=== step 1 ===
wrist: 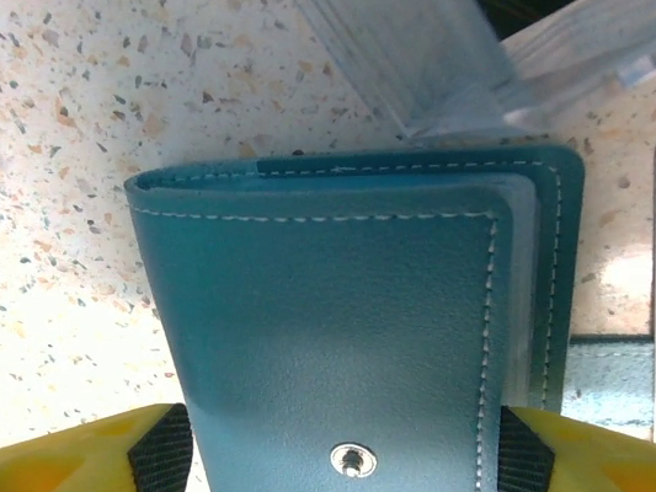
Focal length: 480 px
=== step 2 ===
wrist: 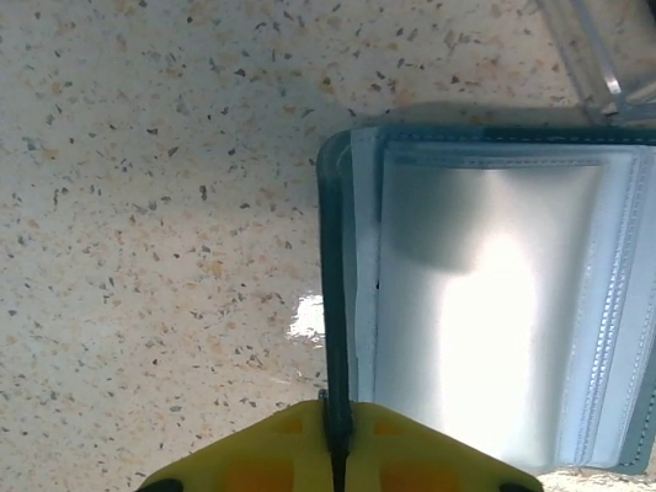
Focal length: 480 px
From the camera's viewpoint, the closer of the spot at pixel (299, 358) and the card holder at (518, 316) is the card holder at (518, 316).
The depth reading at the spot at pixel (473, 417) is 0.139 m.
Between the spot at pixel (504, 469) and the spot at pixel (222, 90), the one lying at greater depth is the spot at pixel (222, 90).
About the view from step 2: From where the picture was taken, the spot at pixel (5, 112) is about 0.141 m away.
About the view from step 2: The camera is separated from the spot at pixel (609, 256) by 0.119 m.
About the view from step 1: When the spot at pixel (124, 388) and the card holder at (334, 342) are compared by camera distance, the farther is the spot at pixel (124, 388).
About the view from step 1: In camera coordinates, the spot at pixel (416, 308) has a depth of 0.074 m.
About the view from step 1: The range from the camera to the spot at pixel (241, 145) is 0.095 m.
